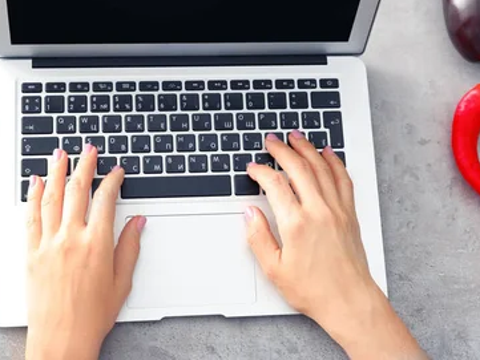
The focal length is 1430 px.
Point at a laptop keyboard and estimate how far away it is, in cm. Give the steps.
Position in the image: (176, 129)
Edges: (21, 134), (341, 124)
Size in pixels = √((341 − 21)² + (134 − 124)²) = 320 px
Actual size ≈ 26.8 cm
Depth = focal length × actual size / size in pixels = 1430 × 26.8 / 320 = 119.8 cm
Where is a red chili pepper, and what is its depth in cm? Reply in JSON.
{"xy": [470, 141], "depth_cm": 125.0}
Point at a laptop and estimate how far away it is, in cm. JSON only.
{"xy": [178, 68], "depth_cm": 122.5}
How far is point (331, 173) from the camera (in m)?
1.203
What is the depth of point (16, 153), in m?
1.185
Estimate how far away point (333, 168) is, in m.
1.205
